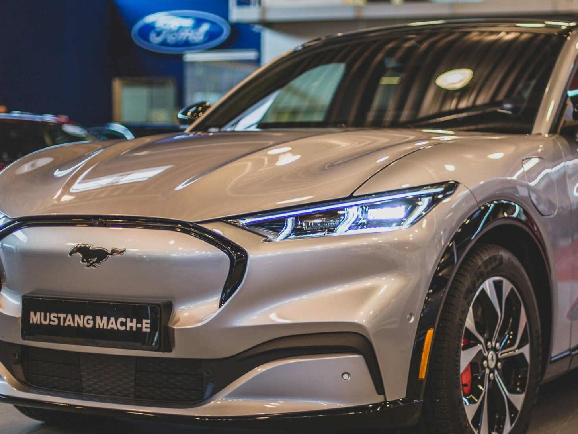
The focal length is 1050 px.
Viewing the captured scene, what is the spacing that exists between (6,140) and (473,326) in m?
8.32

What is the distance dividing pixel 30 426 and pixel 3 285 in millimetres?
1115

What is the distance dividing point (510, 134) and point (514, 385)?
92cm

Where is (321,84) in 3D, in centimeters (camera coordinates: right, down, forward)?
(14, -56, 450)

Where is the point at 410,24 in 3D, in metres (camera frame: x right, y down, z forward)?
(0.54, -0.86, 4.68)

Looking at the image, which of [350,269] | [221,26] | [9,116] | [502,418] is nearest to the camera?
[350,269]

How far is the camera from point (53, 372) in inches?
127

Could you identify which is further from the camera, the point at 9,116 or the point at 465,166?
the point at 9,116

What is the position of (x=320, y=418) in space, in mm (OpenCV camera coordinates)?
(87, 559, 2923)

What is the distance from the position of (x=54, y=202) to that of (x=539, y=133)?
1.71m

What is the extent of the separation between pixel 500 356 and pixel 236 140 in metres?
1.15

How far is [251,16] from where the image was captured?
20.6m

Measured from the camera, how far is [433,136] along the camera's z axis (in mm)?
3571

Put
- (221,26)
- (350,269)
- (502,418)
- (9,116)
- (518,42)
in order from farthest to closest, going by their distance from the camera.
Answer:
(221,26), (9,116), (518,42), (502,418), (350,269)

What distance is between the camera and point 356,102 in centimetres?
425

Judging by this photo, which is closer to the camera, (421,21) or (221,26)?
(421,21)

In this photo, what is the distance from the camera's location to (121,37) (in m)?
28.6

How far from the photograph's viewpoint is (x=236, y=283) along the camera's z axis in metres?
2.91

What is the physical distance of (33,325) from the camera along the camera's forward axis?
3.20 meters

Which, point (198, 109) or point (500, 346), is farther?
point (198, 109)

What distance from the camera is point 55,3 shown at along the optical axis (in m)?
26.5

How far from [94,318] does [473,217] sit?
1.16 metres

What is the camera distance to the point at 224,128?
450 cm
